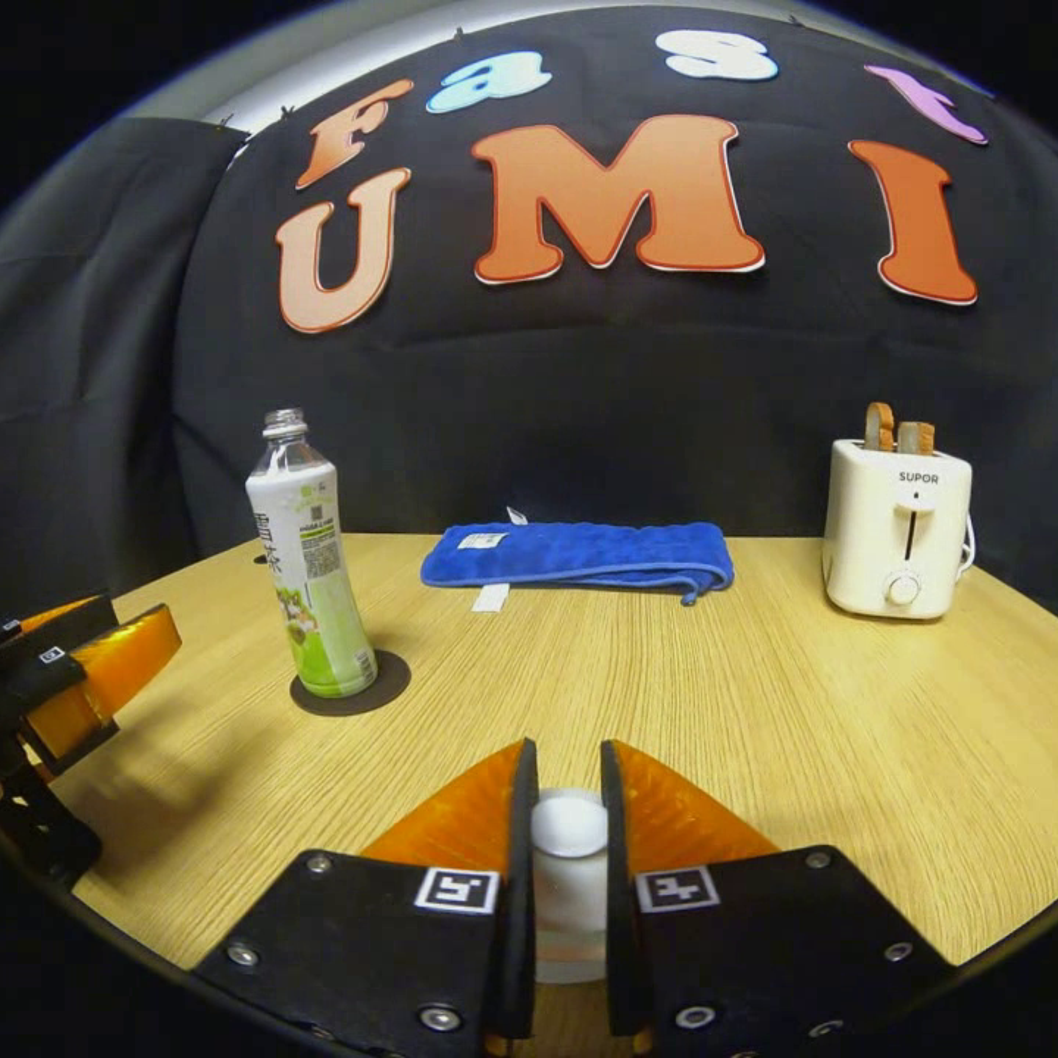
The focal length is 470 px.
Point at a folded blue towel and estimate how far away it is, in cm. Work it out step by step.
Position in the image: (581, 556)
Edges: (432, 550), (731, 566)
Apparent size = √((731 - 432)² + (566 - 550)²) = 299 px
Physical size ≈ 35.1 cm
Distance from the camera = focal length · physical size / apparent size = 470 · 35.1 / 299 = 55.2 cm
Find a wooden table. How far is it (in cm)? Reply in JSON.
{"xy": [794, 735], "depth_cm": 23.7}
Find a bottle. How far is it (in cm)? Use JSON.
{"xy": [309, 566], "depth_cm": 24.8}
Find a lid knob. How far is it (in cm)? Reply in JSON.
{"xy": [569, 823], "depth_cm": 10.1}
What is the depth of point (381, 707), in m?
0.29
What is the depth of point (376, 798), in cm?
20.2
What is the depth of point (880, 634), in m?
0.34
